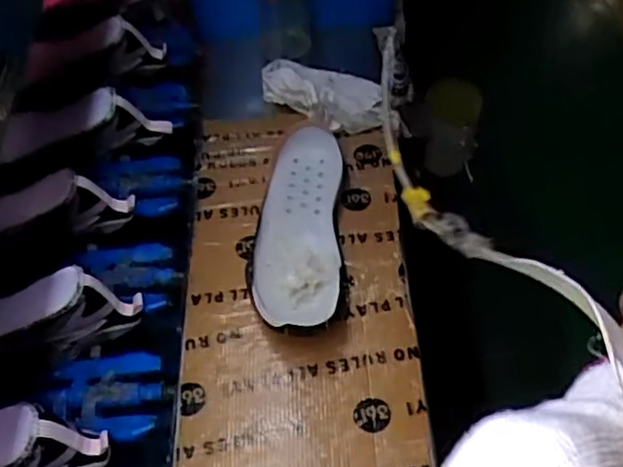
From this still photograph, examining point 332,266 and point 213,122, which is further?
point 213,122

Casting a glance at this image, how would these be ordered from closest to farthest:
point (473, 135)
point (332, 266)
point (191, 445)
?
point (191, 445) → point (332, 266) → point (473, 135)

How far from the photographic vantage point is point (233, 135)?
0.779 meters

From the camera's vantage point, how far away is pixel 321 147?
727 mm

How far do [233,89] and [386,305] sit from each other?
0.339 metres

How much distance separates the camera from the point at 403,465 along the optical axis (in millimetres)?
586

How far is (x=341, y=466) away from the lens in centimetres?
58.8

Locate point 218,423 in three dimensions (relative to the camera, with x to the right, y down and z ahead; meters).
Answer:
(-0.086, 0.174, 0.614)

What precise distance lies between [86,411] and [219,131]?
33.7cm

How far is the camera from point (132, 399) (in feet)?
2.173

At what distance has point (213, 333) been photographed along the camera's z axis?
661 millimetres

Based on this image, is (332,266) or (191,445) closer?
(191,445)

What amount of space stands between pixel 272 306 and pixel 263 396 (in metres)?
0.084

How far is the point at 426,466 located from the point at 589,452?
0.409 m

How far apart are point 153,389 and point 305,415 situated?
0.164m

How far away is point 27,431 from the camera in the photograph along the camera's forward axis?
1.812 feet

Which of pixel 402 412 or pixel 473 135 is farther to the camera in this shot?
pixel 473 135

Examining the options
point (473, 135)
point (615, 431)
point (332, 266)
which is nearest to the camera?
point (615, 431)

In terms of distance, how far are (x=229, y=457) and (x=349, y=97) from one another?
16.33 inches

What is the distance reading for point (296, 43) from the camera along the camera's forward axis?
808mm

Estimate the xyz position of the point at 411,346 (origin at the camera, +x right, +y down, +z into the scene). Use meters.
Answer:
(0.096, 0.108, 0.648)

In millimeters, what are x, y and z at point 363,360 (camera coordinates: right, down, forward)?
(50, 122, 643)

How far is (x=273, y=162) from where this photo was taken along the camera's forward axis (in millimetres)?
747
